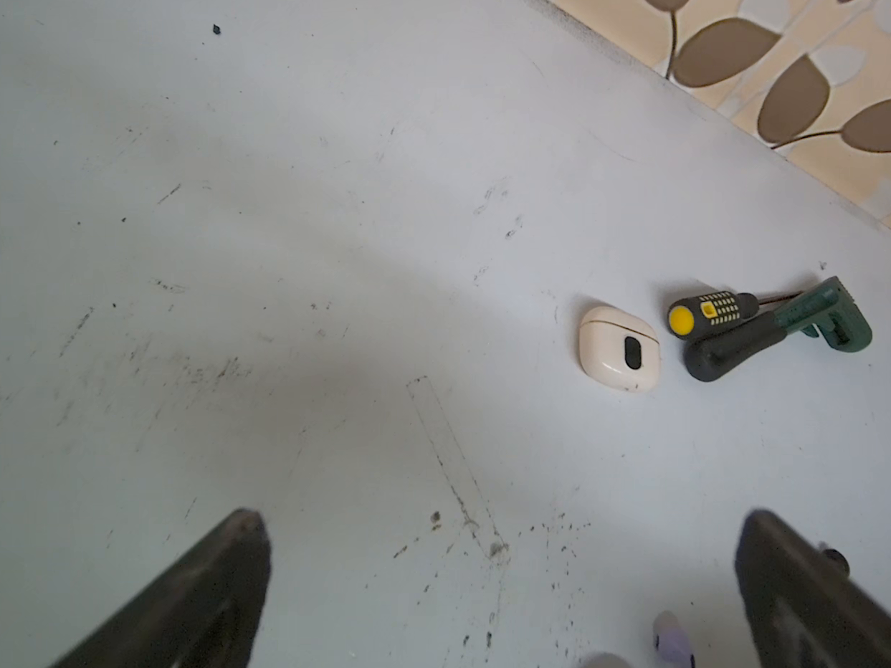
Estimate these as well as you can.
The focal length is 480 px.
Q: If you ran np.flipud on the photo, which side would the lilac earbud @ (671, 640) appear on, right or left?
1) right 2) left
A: 1
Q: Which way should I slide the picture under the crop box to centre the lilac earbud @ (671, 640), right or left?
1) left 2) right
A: 1
